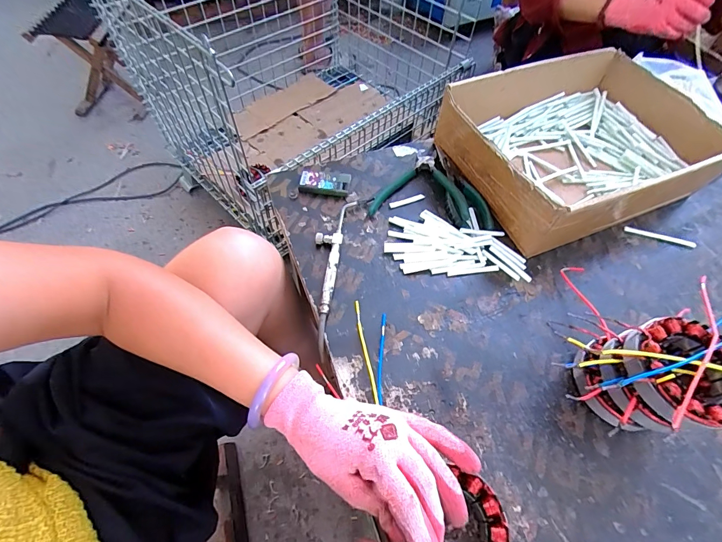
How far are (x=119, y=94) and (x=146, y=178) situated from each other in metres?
0.551

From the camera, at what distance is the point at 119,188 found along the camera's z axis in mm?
1267

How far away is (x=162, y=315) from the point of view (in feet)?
0.976

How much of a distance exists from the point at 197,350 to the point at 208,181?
0.944m

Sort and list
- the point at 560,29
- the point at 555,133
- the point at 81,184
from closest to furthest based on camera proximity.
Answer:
the point at 555,133, the point at 560,29, the point at 81,184

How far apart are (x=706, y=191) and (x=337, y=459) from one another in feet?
2.081

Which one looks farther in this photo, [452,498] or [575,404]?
[575,404]

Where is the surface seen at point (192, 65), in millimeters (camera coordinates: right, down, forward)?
(-329, -401, 703)

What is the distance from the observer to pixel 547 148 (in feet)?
1.806

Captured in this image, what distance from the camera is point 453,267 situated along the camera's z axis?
43.1 centimetres

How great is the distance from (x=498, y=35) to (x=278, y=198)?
2.943 feet

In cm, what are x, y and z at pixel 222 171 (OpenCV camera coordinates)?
(-37.7, -27.1, 97.7)

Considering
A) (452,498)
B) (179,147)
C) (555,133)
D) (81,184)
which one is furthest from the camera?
(81,184)

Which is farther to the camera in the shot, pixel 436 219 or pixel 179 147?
pixel 179 147

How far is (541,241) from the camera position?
1.378ft

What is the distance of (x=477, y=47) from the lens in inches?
41.69

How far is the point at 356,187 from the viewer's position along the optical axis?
1.631 feet

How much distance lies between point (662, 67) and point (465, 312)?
501 millimetres

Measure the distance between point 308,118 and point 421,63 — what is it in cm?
44.1

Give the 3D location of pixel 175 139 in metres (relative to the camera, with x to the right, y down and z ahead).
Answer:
(-0.586, -0.415, 1.138)

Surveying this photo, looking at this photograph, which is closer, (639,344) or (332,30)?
(639,344)

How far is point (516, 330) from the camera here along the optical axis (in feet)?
1.307

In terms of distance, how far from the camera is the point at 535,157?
53.8 cm
